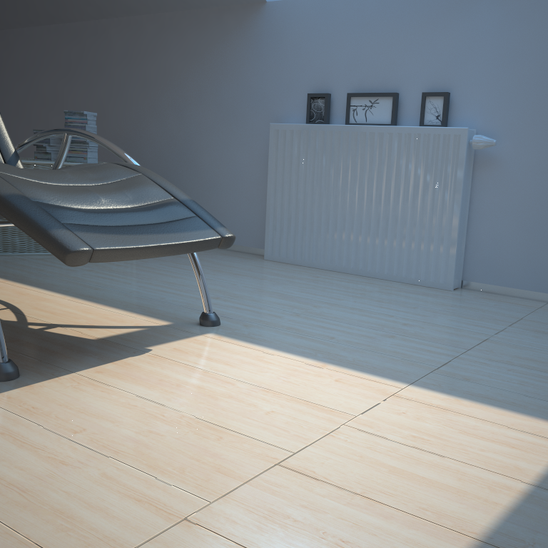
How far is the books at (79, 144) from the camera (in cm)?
368.1
